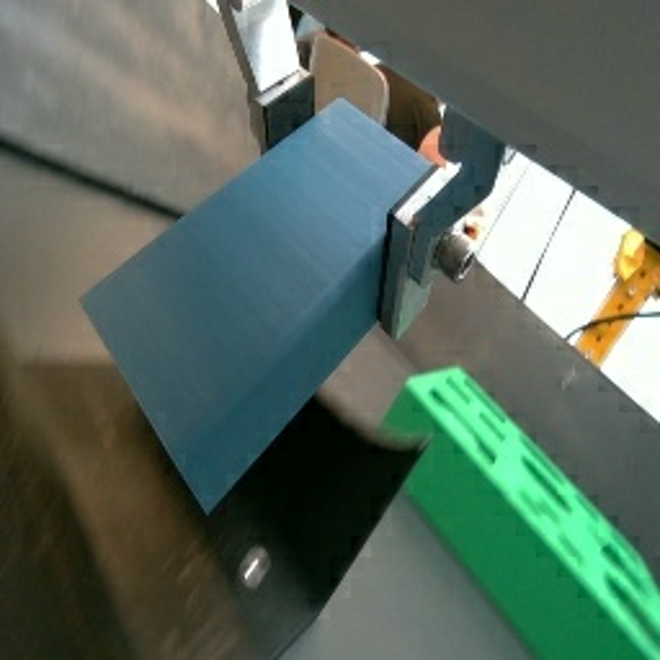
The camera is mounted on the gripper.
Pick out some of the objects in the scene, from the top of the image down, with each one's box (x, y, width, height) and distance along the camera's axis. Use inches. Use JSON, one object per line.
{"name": "yellow perforated bracket", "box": [578, 229, 82, 137], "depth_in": 20.6}
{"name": "green plastic block", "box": [384, 369, 276, 291], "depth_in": 9.9}

